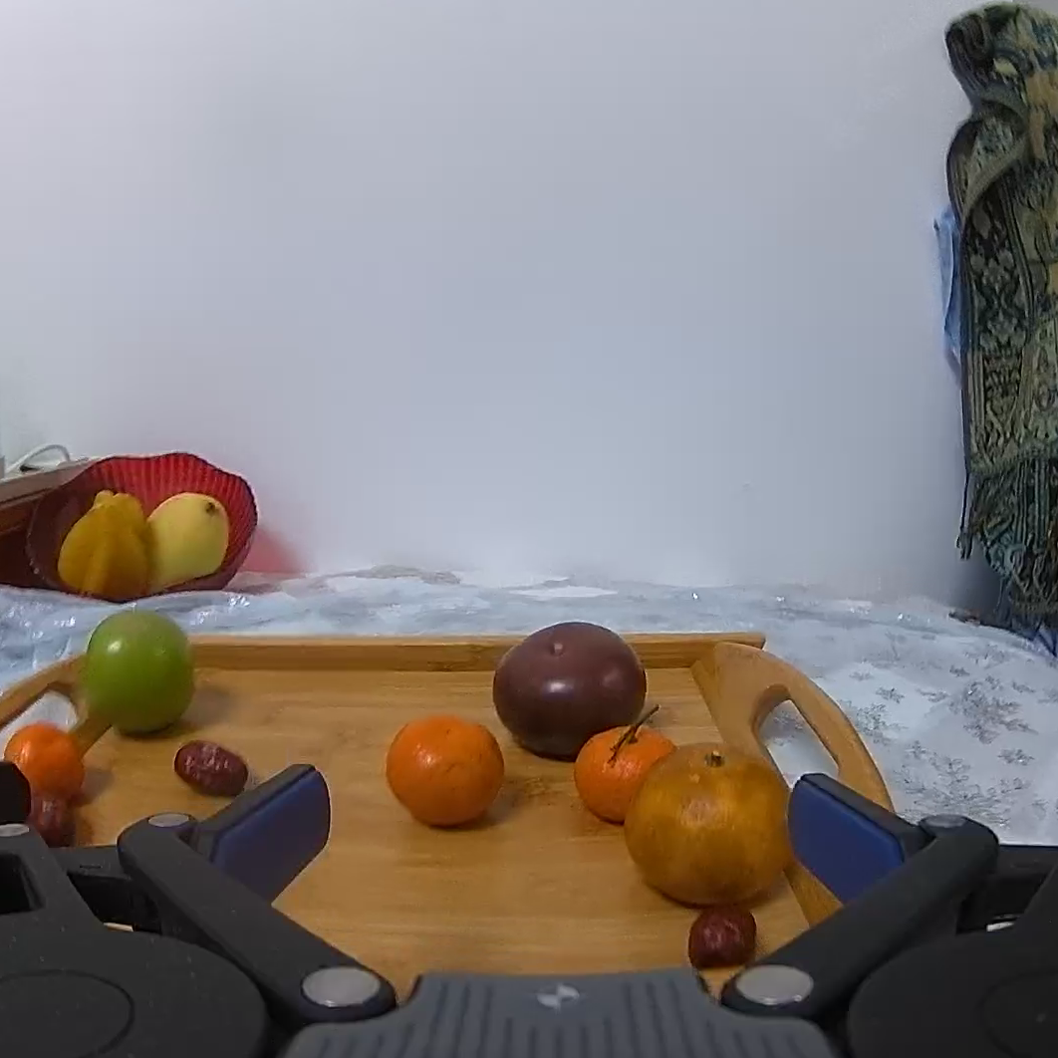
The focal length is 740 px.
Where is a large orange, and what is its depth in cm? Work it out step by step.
Position in the image: (445, 761)
Opposite edges: (386, 770), (503, 770)
Span in pixels = 503 - 386 = 117 px
Actual span: about 4.2 cm
Depth = focal length * actual span / span in pixels = 740 * 4.2 / 117 = 26.6 cm
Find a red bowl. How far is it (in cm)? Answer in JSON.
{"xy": [151, 478], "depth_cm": 63.8}
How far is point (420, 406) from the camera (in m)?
0.693
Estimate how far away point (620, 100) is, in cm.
60.3
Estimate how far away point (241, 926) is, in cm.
6.4
